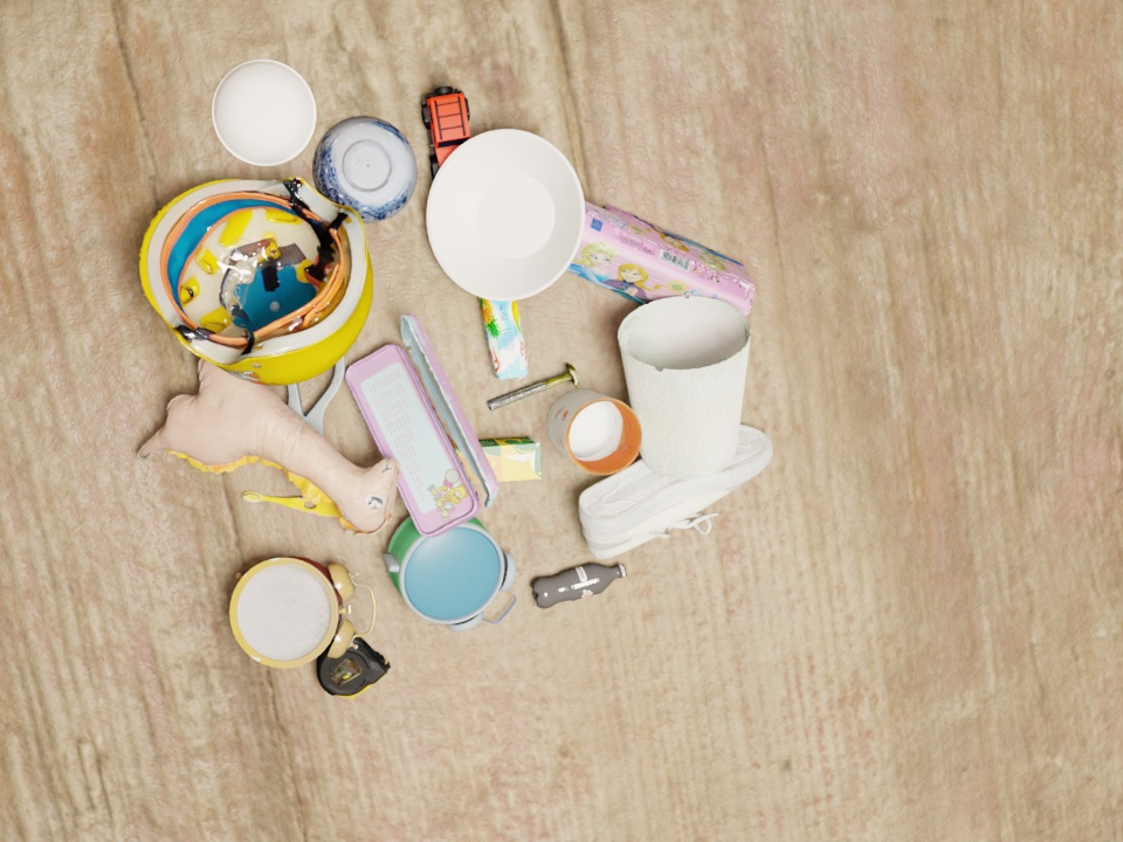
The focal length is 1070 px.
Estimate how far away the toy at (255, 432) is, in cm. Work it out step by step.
Edges: (166, 407), (398, 486)
Real size ≈ 26.1 cm
Size in pixels = sqrt((398 - 166)^2 + (486 - 407)^2) = 245 px
Depth = focal length * real size / size in pixels = 1070 * 26.1 / 245 = 114.0 cm
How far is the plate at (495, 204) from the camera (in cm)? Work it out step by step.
Edges: (505, 128), (505, 301)
Real size ≈ 18.2 cm
Size in pixels = 301 - 128 = 173 px
Depth = focal length * real size / size in pixels = 1070 * 18.2 / 173 = 112.6 cm
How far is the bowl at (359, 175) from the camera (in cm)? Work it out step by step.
Edges: (367, 116), (367, 221)
Real size ≈ 11.2 cm
Size in pixels = 221 - 116 = 105 px
Depth = focal length * real size / size in pixels = 1070 * 11.2 / 105 = 114.1 cm
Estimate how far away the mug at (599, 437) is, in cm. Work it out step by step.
Edges: (547, 432), (641, 432)
Real size ≈ 10.3 cm
Size in pixels = 641 - 547 = 94 px
Depth = focal length * real size / size in pixels = 1070 * 10.3 / 94 = 117.2 cm
